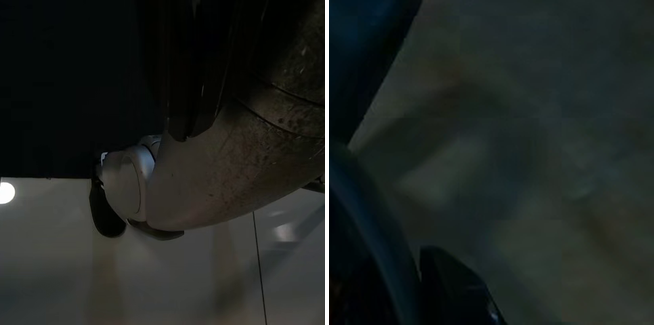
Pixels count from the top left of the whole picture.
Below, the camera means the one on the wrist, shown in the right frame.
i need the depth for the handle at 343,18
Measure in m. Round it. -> The camera is 0.10 metres from the handle at 343,18.
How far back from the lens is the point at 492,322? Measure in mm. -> Looks like 79 millimetres.
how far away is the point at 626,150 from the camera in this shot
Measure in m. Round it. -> It's 0.14 metres away.
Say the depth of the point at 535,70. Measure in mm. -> Looks like 142 millimetres.
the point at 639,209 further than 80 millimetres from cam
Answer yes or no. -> yes
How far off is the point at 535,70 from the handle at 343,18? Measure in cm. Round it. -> That's roughly 5 centimetres.
